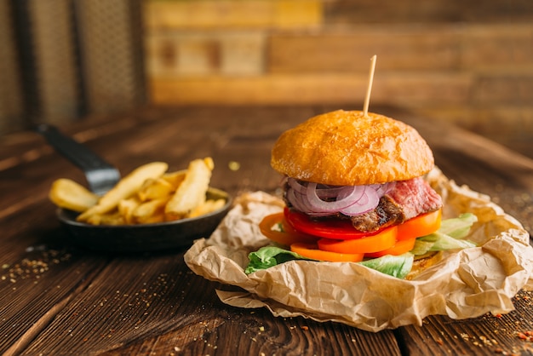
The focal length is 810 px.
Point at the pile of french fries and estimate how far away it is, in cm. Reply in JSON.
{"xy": [142, 196], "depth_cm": 62.0}
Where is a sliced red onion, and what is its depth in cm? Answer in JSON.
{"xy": [335, 198], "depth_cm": 55.8}
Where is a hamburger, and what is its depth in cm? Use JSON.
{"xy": [354, 190], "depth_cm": 55.2}
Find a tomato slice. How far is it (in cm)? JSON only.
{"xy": [323, 226], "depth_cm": 55.8}
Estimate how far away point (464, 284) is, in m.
0.523
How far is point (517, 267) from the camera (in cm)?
52.7
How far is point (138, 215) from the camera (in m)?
0.606
